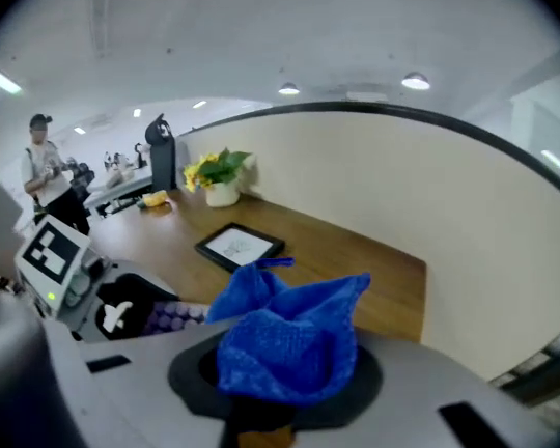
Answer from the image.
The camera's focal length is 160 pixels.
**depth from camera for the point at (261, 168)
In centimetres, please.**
48.5 cm.

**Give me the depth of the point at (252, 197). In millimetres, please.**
557 mm.

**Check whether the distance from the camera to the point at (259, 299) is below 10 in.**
Yes.

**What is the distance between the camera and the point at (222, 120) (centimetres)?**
54.2 cm.

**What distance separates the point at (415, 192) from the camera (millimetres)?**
237 mm.

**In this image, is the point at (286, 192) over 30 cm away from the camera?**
Yes.

